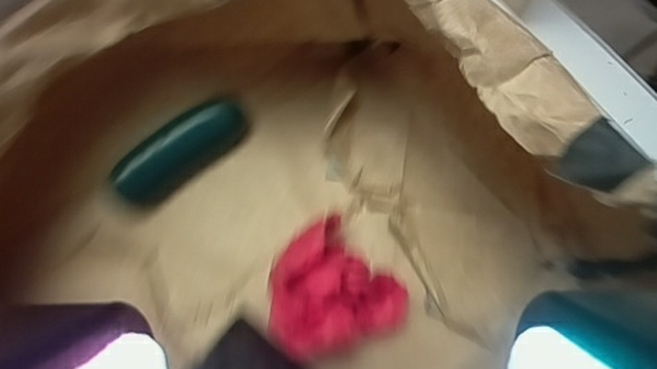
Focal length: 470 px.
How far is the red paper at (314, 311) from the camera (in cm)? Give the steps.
Physical size ~ 4.6 cm
Opposite edges: (279, 344), (365, 265)
Size in pixels = sqrt((365 - 279)**2 + (344 - 265)**2) = 117 px
Distance = focal length * physical size / size in pixels = 470 * 4.6 / 117 = 18.5 cm
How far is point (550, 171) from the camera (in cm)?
14.3
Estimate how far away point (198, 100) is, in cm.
23.1
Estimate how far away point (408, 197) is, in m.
0.23
